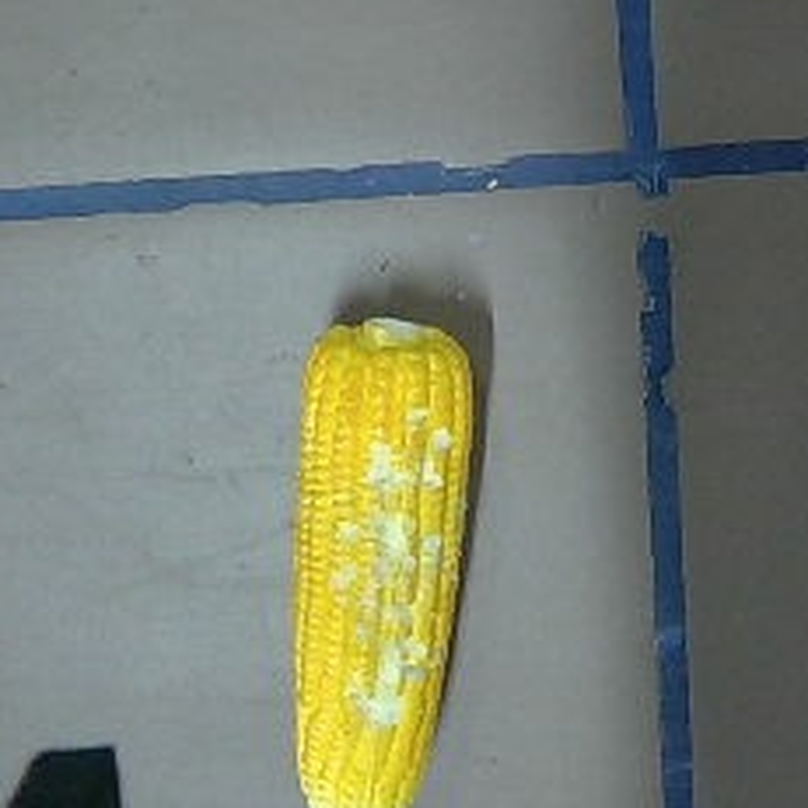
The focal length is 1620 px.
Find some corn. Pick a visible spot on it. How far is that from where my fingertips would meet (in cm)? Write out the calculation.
Where the fingertips would meet: pixel (603, 779), depth ≈ 16.0 cm
Corn: pixel (386, 383), depth ≈ 46.7 cm
Ahead = object depth − fingertip depth = 46.7 − 16.0 = 30.7 cm
Right of the fingertips ≈ -4.0 cm
Down from the fingertips ≈ -0.3 cm
Total distance = √(ahead² + right² + down²) = √(30.7² + (-4.0)² + (-0.3)²) = 31.0 cm
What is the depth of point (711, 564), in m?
0.516
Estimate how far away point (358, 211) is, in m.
0.496
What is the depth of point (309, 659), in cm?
48.4
